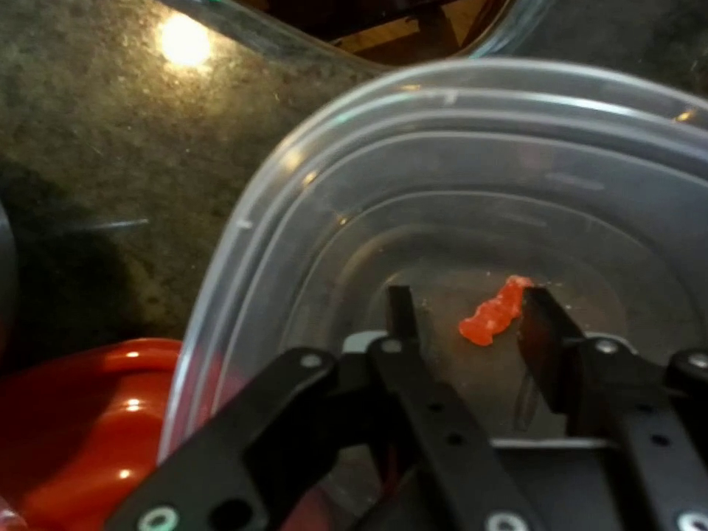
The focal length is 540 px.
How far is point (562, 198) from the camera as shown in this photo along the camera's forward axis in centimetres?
14.6

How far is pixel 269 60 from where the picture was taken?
18.8 cm

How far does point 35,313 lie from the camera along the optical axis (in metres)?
0.191

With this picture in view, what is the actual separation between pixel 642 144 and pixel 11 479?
0.687 feet

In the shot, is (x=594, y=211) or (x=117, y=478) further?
(x=117, y=478)

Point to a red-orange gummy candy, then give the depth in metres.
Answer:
(495,314), 0.184 metres

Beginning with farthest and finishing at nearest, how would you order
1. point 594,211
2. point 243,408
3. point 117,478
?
point 117,478 > point 594,211 > point 243,408

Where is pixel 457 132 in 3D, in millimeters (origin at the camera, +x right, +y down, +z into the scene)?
(21, -27, 109)

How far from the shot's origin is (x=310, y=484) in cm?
11.6

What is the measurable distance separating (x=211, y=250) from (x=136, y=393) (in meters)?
0.054

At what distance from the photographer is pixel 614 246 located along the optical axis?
0.163 m

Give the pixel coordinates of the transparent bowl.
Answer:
(422, 162)

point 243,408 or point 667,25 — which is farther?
point 667,25

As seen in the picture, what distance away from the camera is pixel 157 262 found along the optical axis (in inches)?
7.52

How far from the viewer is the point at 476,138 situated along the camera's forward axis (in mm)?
110

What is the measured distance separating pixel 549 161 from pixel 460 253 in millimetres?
70

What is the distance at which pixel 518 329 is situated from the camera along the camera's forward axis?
0.624 feet

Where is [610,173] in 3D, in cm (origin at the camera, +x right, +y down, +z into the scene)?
(5.8, -2.1, 12.1)

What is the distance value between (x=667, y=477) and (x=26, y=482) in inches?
7.52
